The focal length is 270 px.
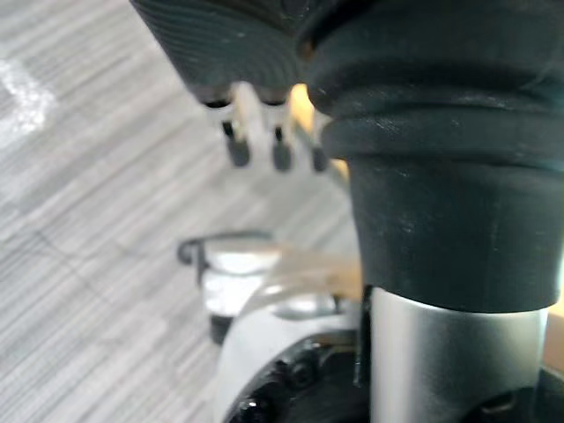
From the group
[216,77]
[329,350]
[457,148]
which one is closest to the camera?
[457,148]

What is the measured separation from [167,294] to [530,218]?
55.8 cm

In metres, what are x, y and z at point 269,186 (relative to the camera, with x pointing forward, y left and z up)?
(0.586, 0.047, 0.073)

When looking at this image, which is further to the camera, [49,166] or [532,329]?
[49,166]

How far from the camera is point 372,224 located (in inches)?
2.81

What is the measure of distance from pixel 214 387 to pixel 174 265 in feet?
0.799

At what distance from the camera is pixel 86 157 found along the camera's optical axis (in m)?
0.519

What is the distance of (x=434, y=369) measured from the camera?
6.8 cm

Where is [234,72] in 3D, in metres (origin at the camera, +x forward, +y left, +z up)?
(0.095, 0.020, 0.052)

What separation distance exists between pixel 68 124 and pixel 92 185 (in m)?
0.132

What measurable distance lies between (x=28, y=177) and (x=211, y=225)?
0.340m

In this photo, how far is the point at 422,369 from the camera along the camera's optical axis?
0.069 meters

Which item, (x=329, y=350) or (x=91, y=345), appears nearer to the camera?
(x=329, y=350)

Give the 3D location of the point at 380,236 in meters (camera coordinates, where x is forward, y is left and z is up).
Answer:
(0.070, -0.023, -0.004)

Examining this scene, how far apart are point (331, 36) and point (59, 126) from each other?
659 mm

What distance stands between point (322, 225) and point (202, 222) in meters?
0.257

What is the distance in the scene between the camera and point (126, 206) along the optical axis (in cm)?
52.1

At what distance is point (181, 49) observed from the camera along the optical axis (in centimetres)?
8.3

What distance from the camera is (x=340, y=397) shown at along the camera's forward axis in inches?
5.05

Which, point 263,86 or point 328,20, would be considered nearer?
point 328,20

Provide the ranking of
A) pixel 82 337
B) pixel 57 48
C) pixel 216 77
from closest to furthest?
pixel 216 77
pixel 82 337
pixel 57 48

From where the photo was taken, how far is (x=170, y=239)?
529 millimetres

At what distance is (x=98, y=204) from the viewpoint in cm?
51.1
